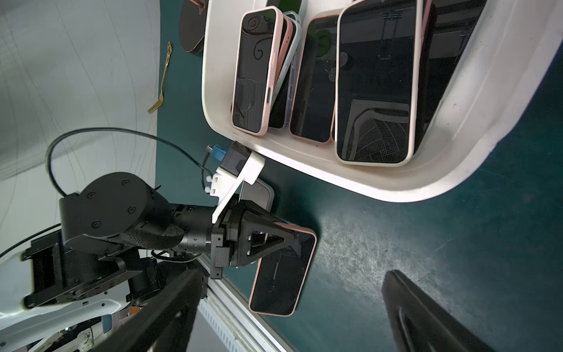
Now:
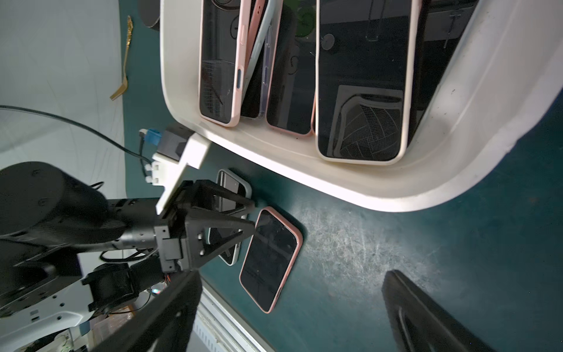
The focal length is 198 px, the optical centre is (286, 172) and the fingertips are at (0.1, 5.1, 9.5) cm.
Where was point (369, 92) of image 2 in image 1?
[380, 105]
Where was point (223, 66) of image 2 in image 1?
[246, 83]
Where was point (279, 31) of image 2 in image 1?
[303, 55]
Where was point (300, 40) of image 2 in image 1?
[316, 59]
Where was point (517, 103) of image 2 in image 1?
[497, 115]
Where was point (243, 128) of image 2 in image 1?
[270, 137]
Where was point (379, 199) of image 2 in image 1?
[389, 192]
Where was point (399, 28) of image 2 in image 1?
[408, 48]
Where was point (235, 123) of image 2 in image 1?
[263, 132]
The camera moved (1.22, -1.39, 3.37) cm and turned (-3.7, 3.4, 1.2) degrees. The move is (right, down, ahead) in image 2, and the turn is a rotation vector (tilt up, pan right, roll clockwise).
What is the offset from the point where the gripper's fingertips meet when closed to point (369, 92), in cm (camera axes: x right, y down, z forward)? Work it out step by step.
Match in image 1: (380, 105)
Lens distortion: small
Without the rotation = (380, 105) rotated by (3.7, -3.4, -1.2) degrees = (367, 91)
Parallax in x = 367 − 369 = -2 px, too small to triangulate
Depth ≈ 15.6 cm
Right of the camera ≈ 6.5 cm
Down from the camera ≈ -5.9 cm
Offset = (right, down, depth) − fingertips = (6.5, -5.9, 15.6) − (0.1, 5.1, 9.5) = (6.4, -11.0, 6.1) cm
Would closing now pinch that exact spot? no
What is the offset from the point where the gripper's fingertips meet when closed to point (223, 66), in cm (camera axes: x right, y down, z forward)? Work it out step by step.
Match in image 1: (246, 83)
Lens distortion: small
Without the rotation = (246, 83) rotated by (3.7, -3.4, -1.2) degrees = (230, 67)
Parallax in x = 230 − 223 = 7 px, too small to triangulate
Depth ≈ 23.4 cm
Right of the camera ≈ -7.4 cm
Down from the camera ≈ -11.6 cm
Offset = (right, down, depth) − fingertips = (-7.4, -11.6, 23.4) − (0.1, 5.1, 9.5) = (-7.5, -16.7, 13.9) cm
Would closing now pinch that exact spot? no
